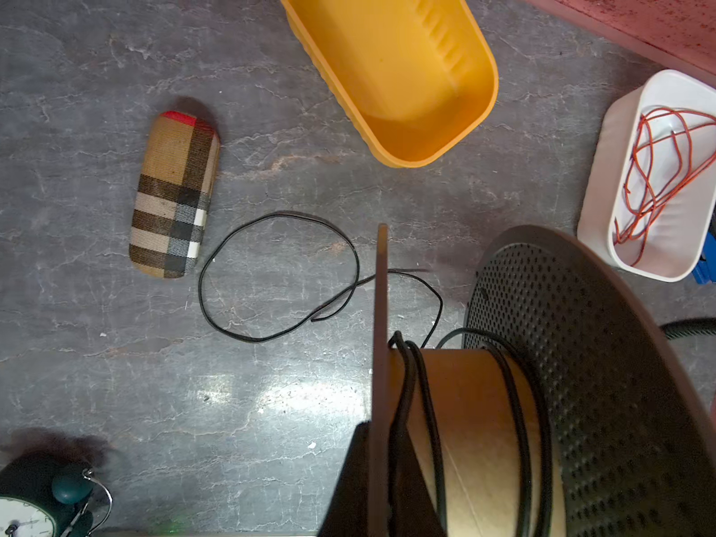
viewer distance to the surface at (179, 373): 0.37 meters
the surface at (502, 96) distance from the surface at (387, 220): 0.22 meters
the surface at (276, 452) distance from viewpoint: 0.39 meters
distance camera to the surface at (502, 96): 0.39 meters
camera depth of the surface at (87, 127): 0.33 meters
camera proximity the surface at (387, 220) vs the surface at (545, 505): The surface at (545, 505)
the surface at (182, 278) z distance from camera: 0.36 meters
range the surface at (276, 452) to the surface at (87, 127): 0.40 meters
